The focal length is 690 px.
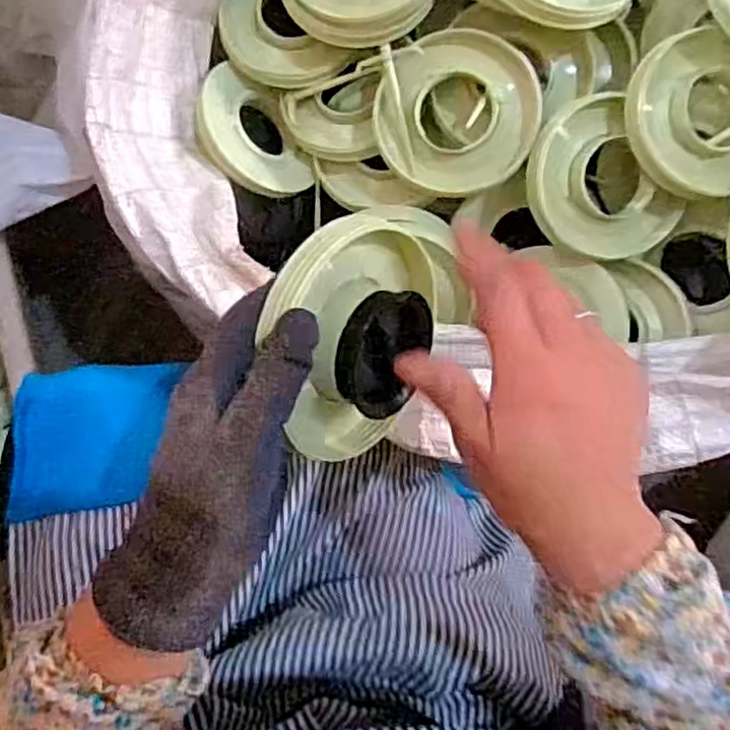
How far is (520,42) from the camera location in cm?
56.8

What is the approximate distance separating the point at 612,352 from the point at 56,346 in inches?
29.86

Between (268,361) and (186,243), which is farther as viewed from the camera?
(186,243)

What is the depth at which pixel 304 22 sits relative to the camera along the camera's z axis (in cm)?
55.0

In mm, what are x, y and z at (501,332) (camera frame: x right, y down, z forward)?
(56, -16, 308)

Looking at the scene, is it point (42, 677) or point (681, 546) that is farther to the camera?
point (681, 546)

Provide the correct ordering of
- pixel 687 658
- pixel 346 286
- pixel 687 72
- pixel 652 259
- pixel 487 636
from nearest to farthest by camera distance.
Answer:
1. pixel 687 658
2. pixel 346 286
3. pixel 487 636
4. pixel 687 72
5. pixel 652 259

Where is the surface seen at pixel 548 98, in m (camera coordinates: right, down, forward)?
(0.149, -0.223, 0.577)

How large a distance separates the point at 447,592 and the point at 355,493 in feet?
0.284

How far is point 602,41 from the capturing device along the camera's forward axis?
588 millimetres

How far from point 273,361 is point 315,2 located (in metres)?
0.379

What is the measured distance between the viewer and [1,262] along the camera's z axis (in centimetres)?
62.3

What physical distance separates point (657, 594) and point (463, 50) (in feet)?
1.381

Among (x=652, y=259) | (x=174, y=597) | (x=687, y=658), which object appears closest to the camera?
(x=174, y=597)

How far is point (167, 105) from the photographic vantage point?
0.553m

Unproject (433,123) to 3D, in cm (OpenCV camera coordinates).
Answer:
(5.6, -21.0, 58.7)

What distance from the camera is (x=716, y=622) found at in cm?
32.3

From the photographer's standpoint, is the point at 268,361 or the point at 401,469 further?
the point at 401,469

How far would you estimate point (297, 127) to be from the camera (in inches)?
23.79

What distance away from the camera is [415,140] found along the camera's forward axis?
1.874 ft

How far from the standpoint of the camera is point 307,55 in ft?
1.897

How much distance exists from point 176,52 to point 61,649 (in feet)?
1.536

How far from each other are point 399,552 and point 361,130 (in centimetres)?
34.8
